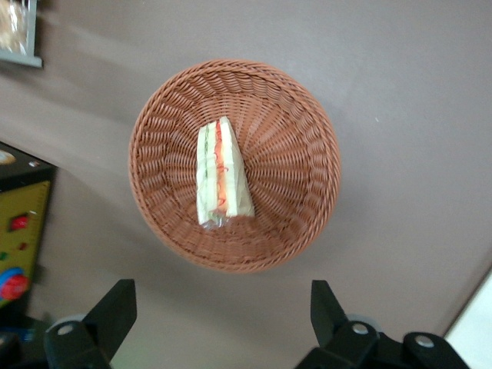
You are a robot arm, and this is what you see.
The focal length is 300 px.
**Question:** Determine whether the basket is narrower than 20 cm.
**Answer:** Nope

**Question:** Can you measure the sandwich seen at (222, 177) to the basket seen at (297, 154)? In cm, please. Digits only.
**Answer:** 13

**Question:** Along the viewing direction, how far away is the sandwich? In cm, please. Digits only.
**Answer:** 36

